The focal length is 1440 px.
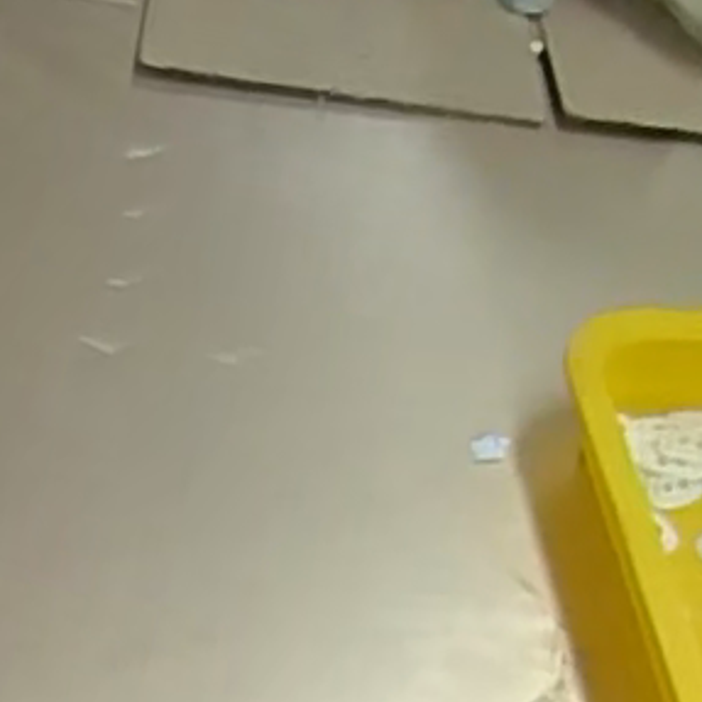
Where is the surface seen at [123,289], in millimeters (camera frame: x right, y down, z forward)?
(-93, -25, 587)

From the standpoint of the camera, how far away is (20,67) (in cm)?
68.7

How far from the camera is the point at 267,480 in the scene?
527 mm

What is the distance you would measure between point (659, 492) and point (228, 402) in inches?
6.54

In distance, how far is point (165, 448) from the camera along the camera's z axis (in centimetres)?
53.4

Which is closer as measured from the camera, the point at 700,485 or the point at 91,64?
the point at 700,485

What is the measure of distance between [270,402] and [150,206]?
0.400 feet

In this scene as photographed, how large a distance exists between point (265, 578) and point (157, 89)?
0.999ft

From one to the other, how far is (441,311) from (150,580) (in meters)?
0.18

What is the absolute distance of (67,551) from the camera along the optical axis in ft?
1.60

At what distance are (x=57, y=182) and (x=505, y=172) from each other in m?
0.21

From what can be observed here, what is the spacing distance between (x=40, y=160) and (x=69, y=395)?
14.9cm

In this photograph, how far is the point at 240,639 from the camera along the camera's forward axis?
46.9cm

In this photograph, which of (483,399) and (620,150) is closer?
(483,399)

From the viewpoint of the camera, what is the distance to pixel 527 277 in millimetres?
625

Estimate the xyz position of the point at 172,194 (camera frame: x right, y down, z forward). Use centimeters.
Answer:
(-7.8, -6.8, 63.0)

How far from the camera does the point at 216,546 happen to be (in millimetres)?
499

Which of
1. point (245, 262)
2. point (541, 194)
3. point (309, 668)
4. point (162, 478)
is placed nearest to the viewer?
point (309, 668)

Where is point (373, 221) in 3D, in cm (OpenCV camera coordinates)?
(0.9, -5.7, 64.3)

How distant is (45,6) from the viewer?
700 millimetres

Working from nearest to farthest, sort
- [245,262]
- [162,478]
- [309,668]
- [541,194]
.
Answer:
[309,668] < [162,478] < [245,262] < [541,194]

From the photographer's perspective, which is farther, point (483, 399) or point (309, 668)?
point (483, 399)

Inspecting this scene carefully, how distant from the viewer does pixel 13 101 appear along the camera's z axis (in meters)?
0.68
